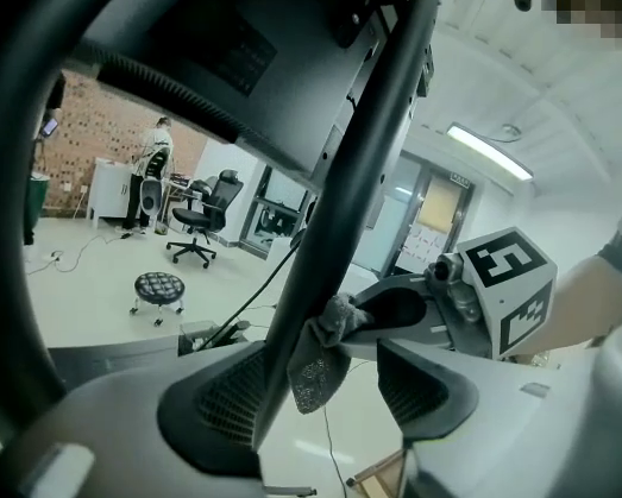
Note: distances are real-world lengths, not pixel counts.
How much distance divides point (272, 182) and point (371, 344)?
3579 millimetres

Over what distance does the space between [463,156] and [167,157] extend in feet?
13.948

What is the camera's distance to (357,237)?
0.485ft

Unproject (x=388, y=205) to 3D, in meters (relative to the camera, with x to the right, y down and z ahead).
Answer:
(1.313, -0.764, 2.875)

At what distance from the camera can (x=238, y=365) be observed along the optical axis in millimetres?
63

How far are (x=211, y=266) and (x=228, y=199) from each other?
89.0 cm

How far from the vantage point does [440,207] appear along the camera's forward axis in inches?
102.54

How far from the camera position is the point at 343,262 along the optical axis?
146 mm

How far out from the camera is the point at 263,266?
9.496 feet

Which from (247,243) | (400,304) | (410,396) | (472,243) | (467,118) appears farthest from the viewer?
(247,243)

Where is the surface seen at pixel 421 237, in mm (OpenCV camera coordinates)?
(1880, -215, 2747)

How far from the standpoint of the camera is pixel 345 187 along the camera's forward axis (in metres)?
0.136

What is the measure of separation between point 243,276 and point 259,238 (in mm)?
1299

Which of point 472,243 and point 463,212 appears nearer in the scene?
point 472,243

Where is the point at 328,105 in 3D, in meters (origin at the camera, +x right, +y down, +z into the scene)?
(0.020, -0.186, 0.196)

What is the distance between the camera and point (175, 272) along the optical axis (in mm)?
1670

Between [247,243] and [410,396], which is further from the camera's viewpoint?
[247,243]

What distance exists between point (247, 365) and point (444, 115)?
3.025 m

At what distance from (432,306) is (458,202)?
349.3 centimetres

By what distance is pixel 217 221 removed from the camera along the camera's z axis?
2067 mm

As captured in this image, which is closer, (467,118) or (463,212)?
(467,118)

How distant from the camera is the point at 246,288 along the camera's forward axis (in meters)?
2.033

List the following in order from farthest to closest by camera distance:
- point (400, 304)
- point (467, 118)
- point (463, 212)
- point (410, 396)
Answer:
1. point (463, 212)
2. point (467, 118)
3. point (400, 304)
4. point (410, 396)
